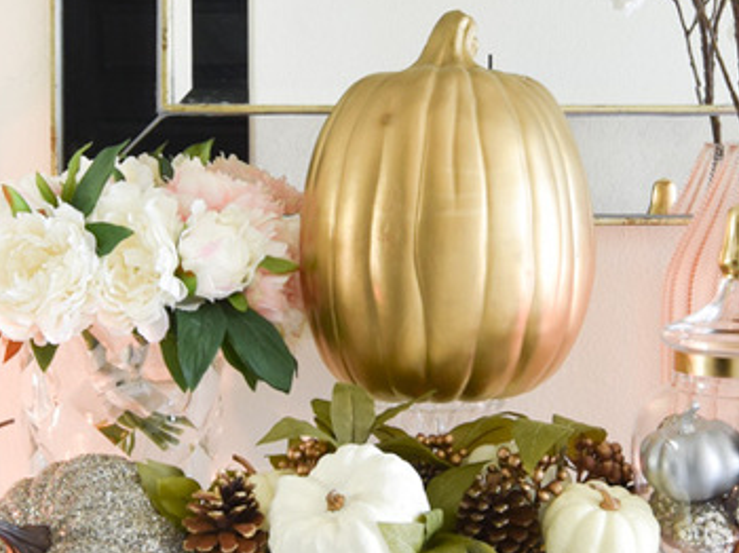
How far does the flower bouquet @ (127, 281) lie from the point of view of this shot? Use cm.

It's roughly 186.6 cm from the lens.

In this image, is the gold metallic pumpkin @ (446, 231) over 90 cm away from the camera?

yes

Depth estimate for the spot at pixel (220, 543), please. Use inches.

69.6 in or so.

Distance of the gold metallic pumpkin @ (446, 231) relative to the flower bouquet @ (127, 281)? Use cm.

They're about 25.6 cm apart.

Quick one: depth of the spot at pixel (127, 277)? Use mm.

Estimated at 1866 mm.

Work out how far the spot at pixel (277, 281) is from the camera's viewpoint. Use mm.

It's roughly 1920 mm from the lens.

